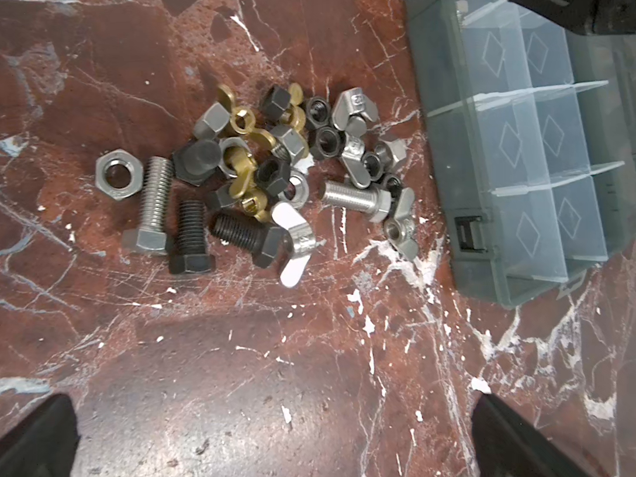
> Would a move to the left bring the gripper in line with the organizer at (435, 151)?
No
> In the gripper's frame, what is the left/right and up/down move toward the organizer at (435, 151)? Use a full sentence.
It's 0.134 meters right and 0.029 meters down in the gripper's frame.
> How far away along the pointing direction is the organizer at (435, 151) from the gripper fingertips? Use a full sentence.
The approach depth from the fingertips to the organizer at (435, 151) is about 0.246 meters.
